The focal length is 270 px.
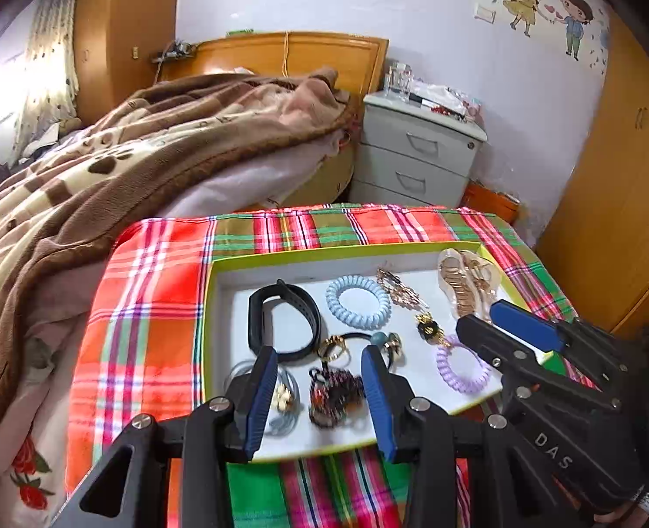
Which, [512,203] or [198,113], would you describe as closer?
[198,113]

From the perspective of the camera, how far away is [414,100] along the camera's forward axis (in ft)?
2.663

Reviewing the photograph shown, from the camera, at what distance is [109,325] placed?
17.1cm

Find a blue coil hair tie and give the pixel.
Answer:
[358, 301]

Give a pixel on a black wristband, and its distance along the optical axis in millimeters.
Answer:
(284,320), 205 millimeters

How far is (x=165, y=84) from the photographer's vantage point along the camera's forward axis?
34.45 inches

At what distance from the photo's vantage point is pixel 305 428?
14.6 cm

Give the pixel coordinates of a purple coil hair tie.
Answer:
[462, 364]

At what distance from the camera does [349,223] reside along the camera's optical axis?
0.306 metres

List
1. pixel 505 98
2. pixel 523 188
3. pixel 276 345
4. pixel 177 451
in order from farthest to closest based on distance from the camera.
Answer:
pixel 523 188
pixel 505 98
pixel 276 345
pixel 177 451

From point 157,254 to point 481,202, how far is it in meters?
1.150

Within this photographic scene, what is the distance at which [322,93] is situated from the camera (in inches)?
27.87

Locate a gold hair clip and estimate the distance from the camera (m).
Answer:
(398,287), 0.242 m

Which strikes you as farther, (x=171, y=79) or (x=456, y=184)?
(x=171, y=79)

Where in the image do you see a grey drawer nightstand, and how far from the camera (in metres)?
[413,159], 0.791 metres

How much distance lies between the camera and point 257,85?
0.858m

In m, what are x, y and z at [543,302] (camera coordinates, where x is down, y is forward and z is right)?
(0.043, 0.257, 0.283)

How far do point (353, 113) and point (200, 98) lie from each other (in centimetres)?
66.3

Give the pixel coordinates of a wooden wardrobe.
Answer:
[618, 202]

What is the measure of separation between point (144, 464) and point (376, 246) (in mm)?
227

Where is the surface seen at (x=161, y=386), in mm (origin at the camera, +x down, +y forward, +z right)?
(85, 151, -117)

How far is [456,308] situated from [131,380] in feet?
0.924

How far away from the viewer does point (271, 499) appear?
11.1cm
